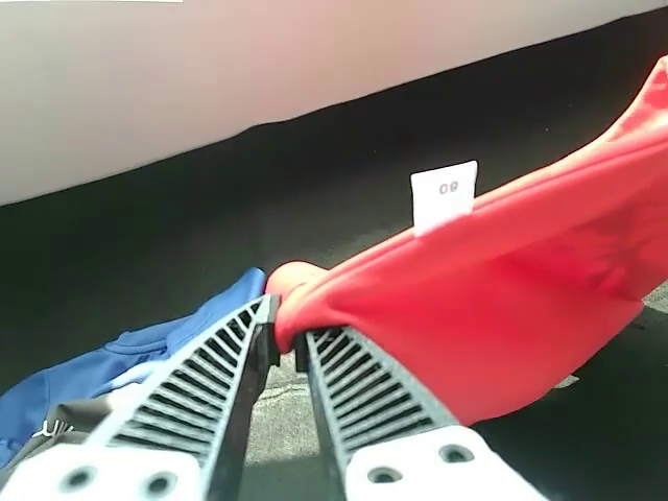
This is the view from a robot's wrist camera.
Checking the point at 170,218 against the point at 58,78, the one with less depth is the point at 58,78.
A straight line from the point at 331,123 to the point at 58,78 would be 0.26 m long.
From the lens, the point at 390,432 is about 0.09 m away.
